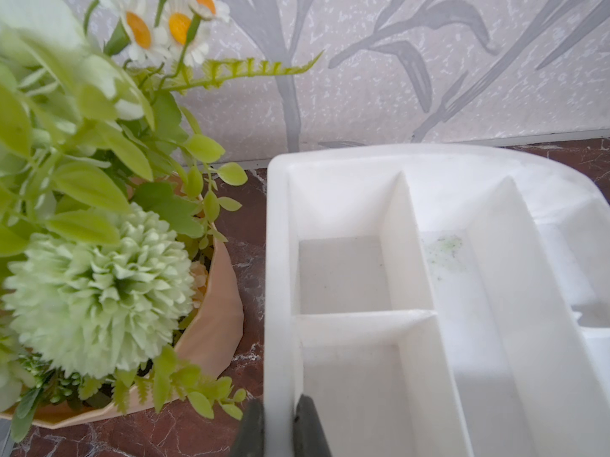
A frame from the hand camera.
The distance from the fingertips to the white organiser at (476, 332) is 4.5 inches.
